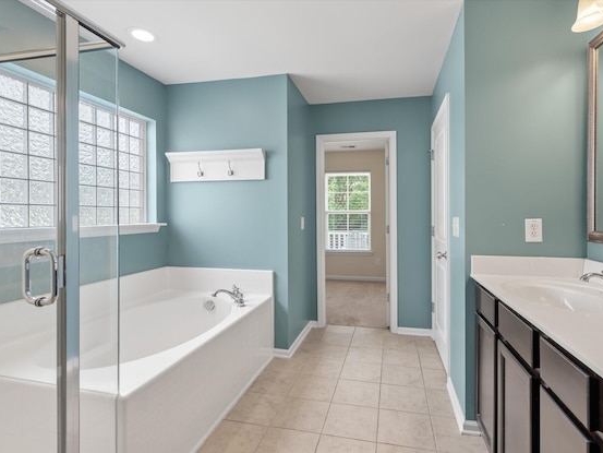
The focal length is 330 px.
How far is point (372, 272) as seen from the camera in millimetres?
6174

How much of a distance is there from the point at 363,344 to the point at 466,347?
145 centimetres

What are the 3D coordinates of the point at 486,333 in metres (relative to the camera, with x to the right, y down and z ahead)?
(0.92, 0.53, 1.61)

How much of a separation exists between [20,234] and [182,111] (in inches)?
88.0

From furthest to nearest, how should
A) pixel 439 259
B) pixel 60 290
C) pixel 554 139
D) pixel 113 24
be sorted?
pixel 439 259 → pixel 113 24 → pixel 554 139 → pixel 60 290

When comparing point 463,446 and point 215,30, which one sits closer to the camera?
point 463,446

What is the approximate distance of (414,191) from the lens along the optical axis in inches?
135

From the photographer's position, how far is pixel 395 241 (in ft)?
11.5

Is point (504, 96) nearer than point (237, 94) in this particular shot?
Yes

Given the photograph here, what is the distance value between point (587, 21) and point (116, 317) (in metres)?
2.48

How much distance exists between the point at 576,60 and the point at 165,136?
309 centimetres

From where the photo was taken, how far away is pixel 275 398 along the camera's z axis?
224cm

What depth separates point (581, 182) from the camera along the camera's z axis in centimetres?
170

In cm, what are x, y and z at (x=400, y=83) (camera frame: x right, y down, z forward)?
(93, -134, 308)

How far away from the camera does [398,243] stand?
3502 mm

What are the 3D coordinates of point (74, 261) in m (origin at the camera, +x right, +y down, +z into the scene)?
(-0.85, 0.13, 1.26)

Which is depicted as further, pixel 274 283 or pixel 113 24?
pixel 274 283

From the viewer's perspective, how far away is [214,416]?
6.40 feet

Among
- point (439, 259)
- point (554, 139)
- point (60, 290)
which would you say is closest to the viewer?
point (60, 290)

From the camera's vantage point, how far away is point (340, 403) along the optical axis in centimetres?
217

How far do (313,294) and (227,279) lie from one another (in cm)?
109

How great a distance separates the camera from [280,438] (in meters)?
1.84

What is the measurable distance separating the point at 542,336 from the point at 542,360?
0.26ft
